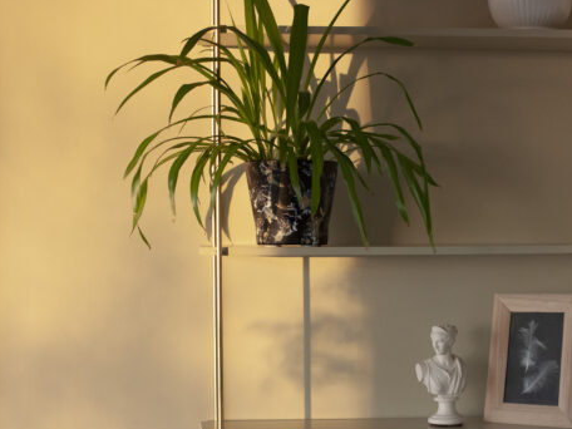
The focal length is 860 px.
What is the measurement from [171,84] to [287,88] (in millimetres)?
404

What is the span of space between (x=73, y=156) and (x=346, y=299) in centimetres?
78

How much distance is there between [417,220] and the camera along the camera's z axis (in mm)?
2225

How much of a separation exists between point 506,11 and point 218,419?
46.0 inches

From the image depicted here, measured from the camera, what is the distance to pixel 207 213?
2167mm

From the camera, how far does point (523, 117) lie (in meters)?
2.24

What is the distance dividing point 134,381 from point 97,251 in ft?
1.12

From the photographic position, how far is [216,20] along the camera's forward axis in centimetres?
212

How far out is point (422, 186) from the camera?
224 centimetres

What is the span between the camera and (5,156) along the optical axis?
7.05 ft

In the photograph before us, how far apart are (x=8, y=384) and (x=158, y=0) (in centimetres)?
103

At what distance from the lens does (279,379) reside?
2181 mm

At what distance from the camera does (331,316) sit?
7.21 ft

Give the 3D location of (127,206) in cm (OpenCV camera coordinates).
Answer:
(-40, -2, 216)

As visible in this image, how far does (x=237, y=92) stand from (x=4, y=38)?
0.59 m

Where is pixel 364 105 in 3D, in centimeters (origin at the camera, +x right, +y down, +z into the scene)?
(20, -28, 221)

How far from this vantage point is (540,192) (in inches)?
88.4

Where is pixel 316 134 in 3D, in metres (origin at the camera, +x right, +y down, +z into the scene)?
(0.07, -0.17, 1.84)
